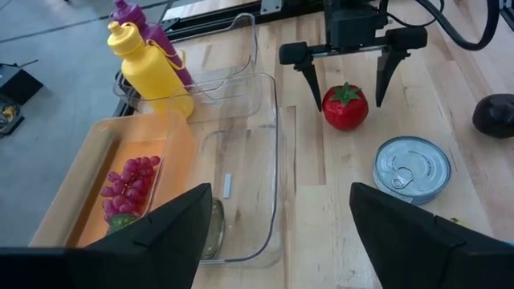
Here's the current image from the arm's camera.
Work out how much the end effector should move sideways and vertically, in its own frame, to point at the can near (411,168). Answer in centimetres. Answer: The alignment correction needed for the can near (411,168) in the gripper's own frame is 17.8 centimetres to the right and 7.9 centimetres down.
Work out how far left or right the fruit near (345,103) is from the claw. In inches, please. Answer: From here, 4.3 inches to the right.
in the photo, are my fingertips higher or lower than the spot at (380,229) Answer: The fingertips are higher in the photo.
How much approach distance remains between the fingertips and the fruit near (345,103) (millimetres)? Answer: The fruit near (345,103): 266 millimetres.
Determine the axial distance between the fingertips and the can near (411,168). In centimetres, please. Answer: Estimated 19.7 centimetres.
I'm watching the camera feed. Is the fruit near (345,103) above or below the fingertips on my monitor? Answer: In the picture, the fruit near (345,103) is above the fingertips.
